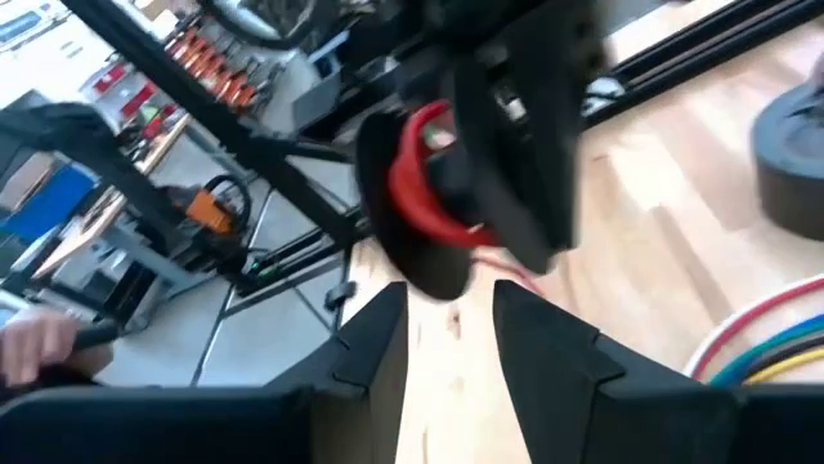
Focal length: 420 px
From the viewpoint of this photo, the black disc at 788,129 is 293 millimetres away.
Taken left-right from the claw, the black disc at 788,129 is located 257 millimetres to the right.
